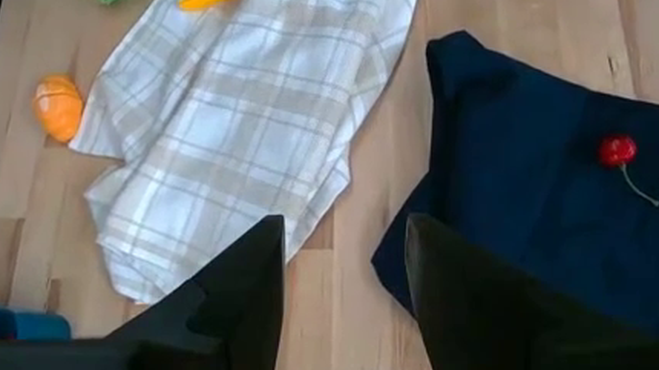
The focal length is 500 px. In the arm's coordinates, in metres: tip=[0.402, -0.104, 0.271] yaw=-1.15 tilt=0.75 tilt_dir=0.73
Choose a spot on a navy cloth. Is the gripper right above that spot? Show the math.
Navy cloth: pixel (518, 188)
Spot straight below the gripper: (425, 301)
Offset right in the picture ≈ 0.069 m
Offset up in the picture ≈ 0.072 m
Picture right, in the arm's axes = (cos(yaw), sin(yaw)) = (cos(-1.15), sin(-1.15)) = (0.408, -0.913)
Picture up, in the arm's axes = (-sin(yaw), cos(yaw)) = (0.913, 0.408)
Move = offset right × picture right + offset up × picture up = 0.069 × (0.408, -0.913) + 0.072 × (0.913, 0.408) = (0.094, -0.034) m
New position = tip + move = (0.402, -0.104) + (0.094, -0.034) = (0.496, -0.138) m
Distance to move = √(0.094² + (-0.034)²) = 0.100 m
Lined up (within 0.02 m)? 0.100 ≥ 0.02, so no
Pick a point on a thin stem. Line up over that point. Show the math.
Thin stem: pixel (635, 188)
Spot straight below the gripper: (425, 301)
Offset right in the picture ≈ 0.145 m
Offset up in the picture ≈ 0.070 m
Picture right, in the arm's axes = (cos(yaw), sin(yaw)) = (cos(-1.15), sin(-1.15)) = (0.408, -0.913)
Picture up, in the arm's axes = (-sin(yaw), cos(yaw)) = (0.913, 0.408)
Move = offset right × picture right + offset up × picture up = 0.145 × (0.408, -0.913) + 0.070 × (0.913, 0.408) = (0.123, -0.104) m
New position = tip + move = (0.402, -0.104) + (0.123, -0.104) = (0.525, -0.208) m
Distance to move = √(0.123² + (-0.104)²) = 0.161 m
Lined up before the move (within 0.02 m)? 0.161 ≥ 0.02, so no
